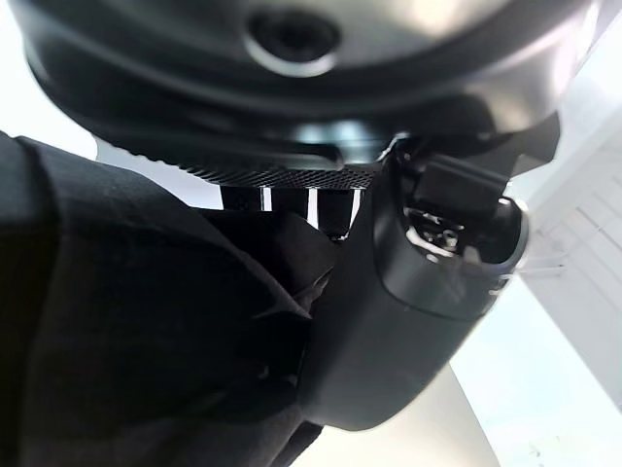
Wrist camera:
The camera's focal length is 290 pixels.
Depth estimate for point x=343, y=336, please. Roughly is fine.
roughly 8 cm
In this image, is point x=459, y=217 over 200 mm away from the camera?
nope
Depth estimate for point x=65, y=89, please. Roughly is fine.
roughly 5 cm
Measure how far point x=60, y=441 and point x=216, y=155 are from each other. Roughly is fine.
roughly 8 cm
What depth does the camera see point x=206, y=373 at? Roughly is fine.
roughly 10 cm
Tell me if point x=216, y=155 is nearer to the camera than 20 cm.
yep
